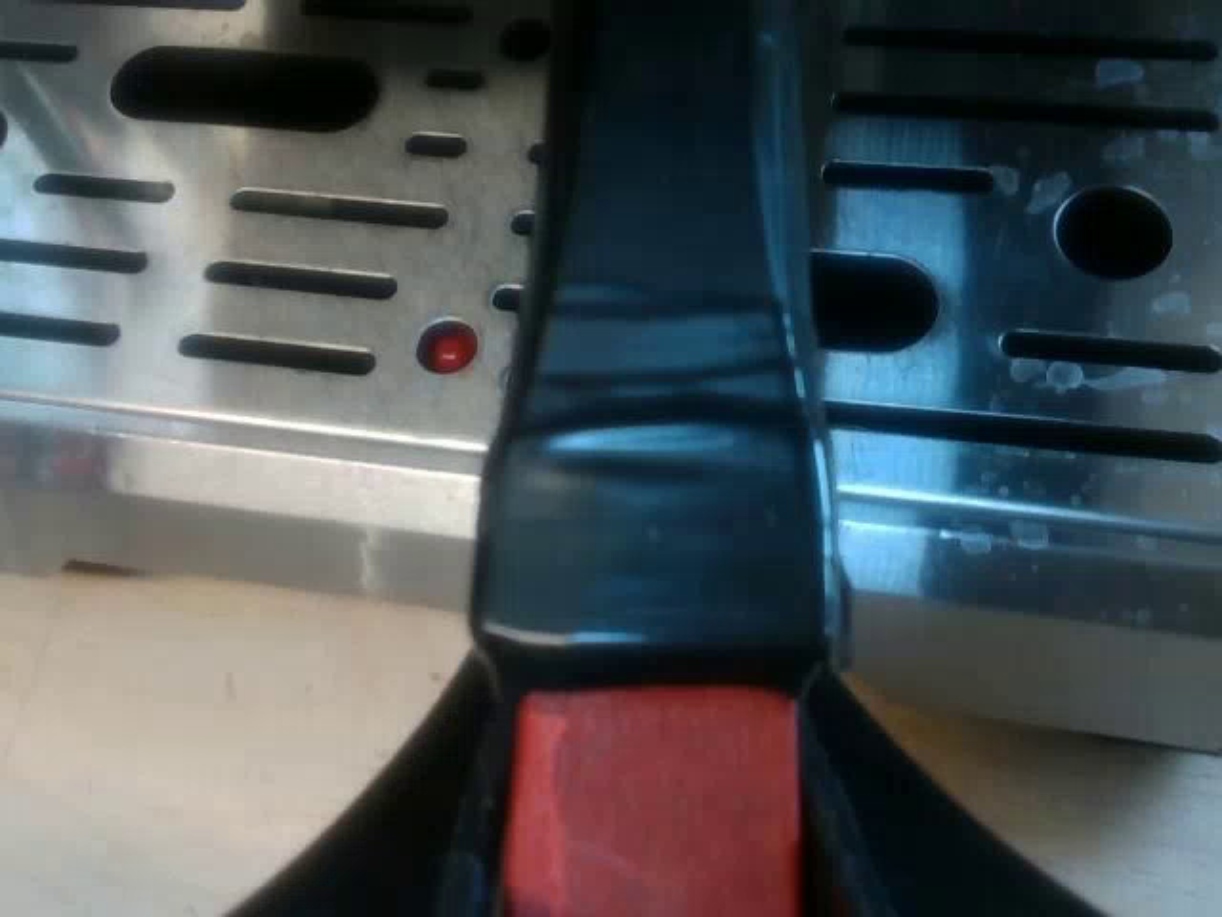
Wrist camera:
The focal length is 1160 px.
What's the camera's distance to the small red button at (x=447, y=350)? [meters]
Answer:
0.214 meters
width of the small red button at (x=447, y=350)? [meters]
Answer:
0.011 meters
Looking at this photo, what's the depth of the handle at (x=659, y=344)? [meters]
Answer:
0.107 meters
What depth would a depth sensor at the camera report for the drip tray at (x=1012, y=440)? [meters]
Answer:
0.192 meters
